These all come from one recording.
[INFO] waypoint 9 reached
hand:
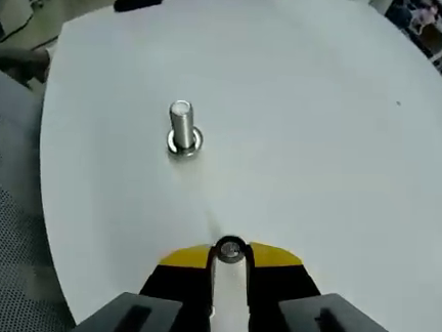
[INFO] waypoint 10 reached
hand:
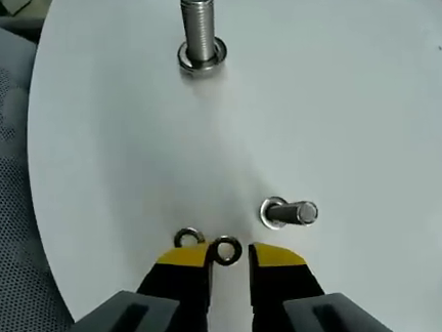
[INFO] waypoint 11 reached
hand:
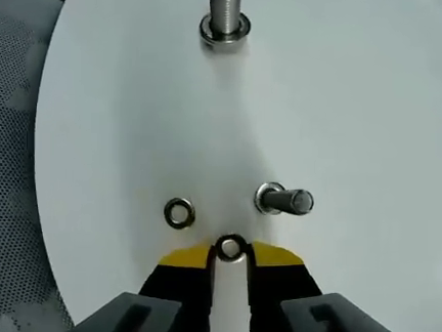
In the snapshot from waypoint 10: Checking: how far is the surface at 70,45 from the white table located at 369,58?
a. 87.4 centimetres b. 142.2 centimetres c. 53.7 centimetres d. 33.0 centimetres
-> d
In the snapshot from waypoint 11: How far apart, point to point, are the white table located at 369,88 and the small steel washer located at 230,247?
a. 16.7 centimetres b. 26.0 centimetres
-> a
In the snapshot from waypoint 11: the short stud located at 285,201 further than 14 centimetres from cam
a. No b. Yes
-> a
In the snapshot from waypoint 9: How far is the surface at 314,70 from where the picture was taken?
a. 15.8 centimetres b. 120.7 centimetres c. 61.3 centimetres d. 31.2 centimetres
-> d
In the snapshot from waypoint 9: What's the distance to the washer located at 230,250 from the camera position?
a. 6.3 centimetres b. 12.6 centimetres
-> b
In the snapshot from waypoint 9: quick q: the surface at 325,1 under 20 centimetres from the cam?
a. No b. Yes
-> a
